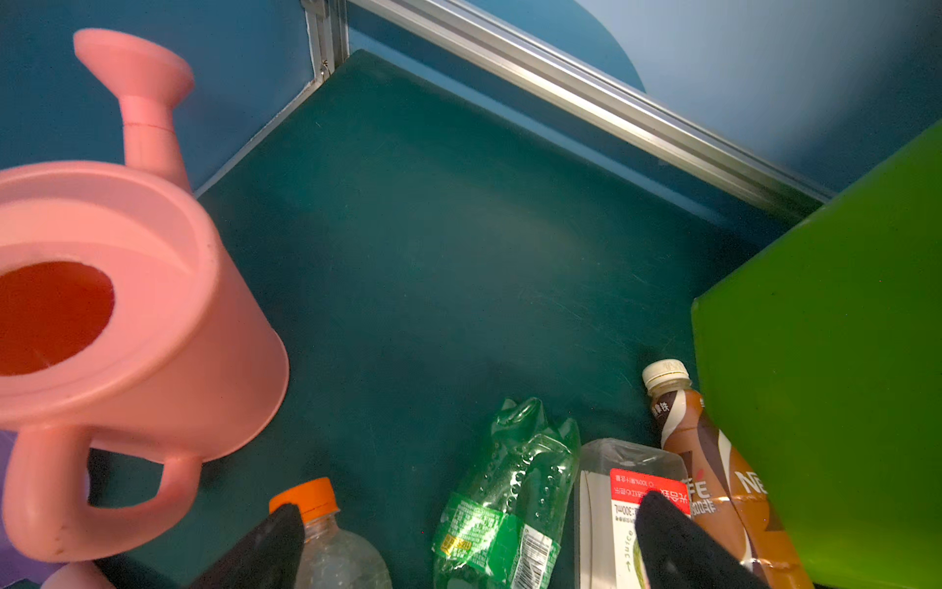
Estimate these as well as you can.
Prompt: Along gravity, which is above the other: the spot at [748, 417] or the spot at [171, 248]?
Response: spot at [171, 248]

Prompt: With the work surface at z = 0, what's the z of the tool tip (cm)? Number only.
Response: 13.3

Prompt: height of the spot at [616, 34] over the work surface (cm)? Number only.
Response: 10.7

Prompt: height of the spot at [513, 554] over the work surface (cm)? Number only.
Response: 3.7

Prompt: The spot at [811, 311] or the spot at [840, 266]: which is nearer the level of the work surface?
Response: spot at [811, 311]

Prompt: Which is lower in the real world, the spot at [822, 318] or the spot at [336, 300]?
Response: spot at [336, 300]

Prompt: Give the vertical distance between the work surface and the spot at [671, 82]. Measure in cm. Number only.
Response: 9.6

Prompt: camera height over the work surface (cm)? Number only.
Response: 23.7

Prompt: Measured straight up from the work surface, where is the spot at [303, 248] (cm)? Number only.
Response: 0.0

